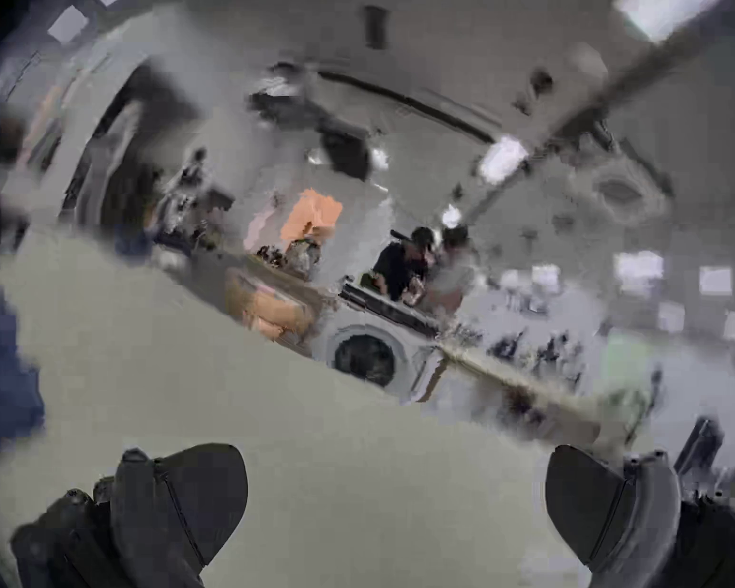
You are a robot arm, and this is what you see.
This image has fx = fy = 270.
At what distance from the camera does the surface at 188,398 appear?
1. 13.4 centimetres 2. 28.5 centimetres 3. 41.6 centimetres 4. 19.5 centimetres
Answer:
3
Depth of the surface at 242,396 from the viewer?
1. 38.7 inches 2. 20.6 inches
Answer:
2
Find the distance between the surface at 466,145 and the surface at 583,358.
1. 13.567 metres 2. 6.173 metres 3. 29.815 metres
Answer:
2
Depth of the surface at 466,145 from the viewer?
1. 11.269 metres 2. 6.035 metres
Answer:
2
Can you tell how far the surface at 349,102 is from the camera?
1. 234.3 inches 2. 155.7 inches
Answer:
1
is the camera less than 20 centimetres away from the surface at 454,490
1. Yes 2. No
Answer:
2
